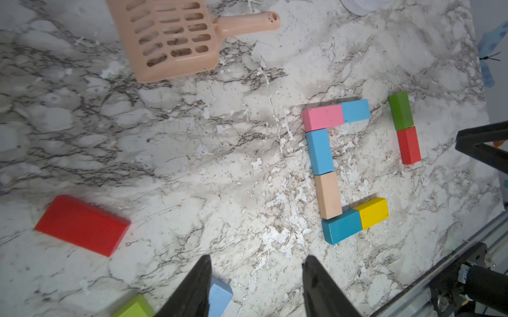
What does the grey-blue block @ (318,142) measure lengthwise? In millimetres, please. 58mm
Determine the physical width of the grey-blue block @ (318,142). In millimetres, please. 32mm
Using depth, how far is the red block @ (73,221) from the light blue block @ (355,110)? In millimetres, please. 359mm
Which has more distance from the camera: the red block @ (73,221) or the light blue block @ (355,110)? The light blue block
